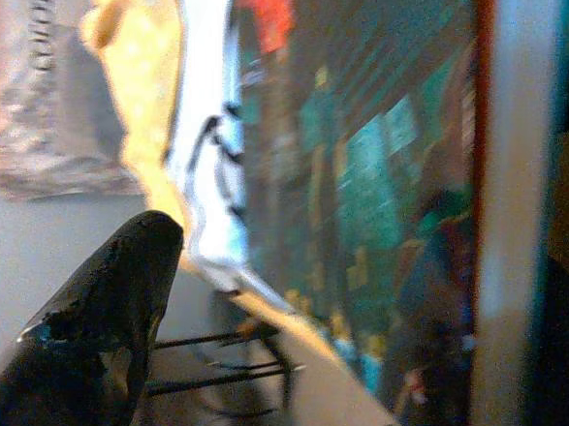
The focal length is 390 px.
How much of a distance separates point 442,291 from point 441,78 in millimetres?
37

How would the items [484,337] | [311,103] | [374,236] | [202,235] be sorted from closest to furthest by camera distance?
[484,337]
[374,236]
[311,103]
[202,235]

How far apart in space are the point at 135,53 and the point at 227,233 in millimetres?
164

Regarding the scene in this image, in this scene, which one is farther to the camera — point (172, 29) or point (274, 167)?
point (172, 29)

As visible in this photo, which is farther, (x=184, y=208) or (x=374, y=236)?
(x=184, y=208)

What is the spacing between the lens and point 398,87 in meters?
0.076

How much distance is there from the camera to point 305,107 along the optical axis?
0.387 feet

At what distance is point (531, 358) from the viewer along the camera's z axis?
0.208ft

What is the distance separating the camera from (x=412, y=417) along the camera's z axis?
0.078 meters

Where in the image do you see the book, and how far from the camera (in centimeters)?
(382, 167), 8.6 centimeters

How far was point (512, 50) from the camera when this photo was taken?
5.7cm

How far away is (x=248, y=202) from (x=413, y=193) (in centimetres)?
10.9

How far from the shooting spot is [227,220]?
0.670 feet

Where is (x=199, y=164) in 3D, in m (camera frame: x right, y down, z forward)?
(-0.050, -0.029, 0.229)

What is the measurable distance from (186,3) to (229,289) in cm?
17.0

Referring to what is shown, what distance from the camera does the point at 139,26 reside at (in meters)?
0.265

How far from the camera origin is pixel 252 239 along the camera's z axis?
0.180 m

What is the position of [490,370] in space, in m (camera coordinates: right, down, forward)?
(0.034, 0.026, 0.065)
